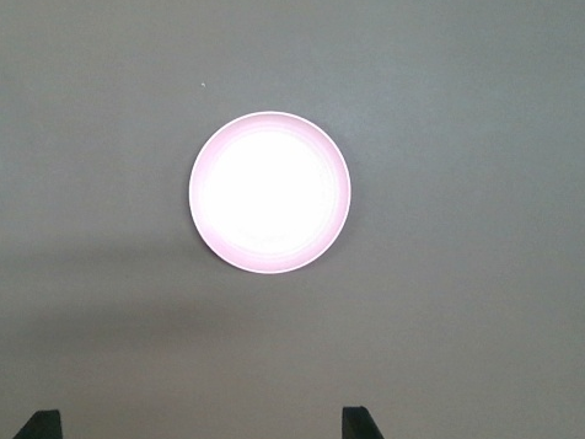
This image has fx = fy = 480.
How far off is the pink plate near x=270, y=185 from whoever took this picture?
About 595 millimeters.
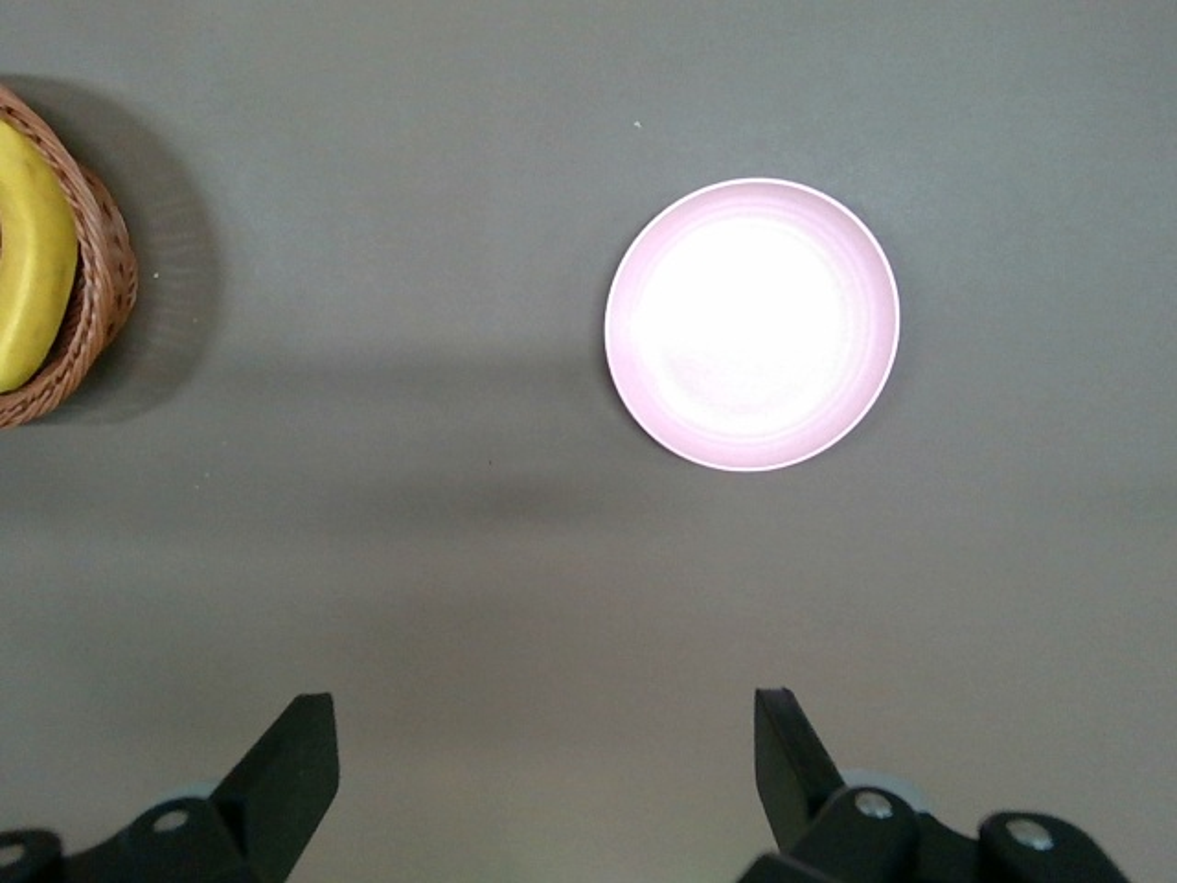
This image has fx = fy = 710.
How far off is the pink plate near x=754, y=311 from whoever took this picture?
About 493 millimeters.
